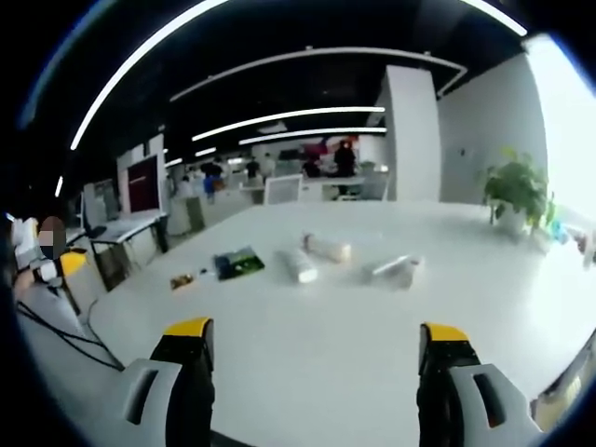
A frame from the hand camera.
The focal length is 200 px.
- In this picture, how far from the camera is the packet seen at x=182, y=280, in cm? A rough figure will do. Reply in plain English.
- Roughly 41 centimeters.
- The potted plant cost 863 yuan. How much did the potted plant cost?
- The potted plant cost 863 yuan.
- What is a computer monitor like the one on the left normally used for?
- It is used for displaying images and text from a computer.
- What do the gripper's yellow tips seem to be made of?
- They seem to be made of plastic or rubber.
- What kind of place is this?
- An open-plan office or workspace
